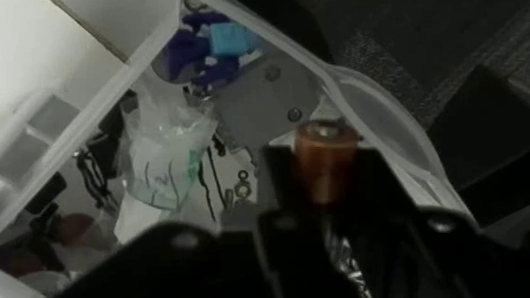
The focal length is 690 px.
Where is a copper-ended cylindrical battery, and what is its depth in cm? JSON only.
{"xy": [324, 148], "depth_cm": 15.1}
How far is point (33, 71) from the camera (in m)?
0.382
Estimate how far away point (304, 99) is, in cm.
25.2
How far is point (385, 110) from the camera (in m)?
0.227
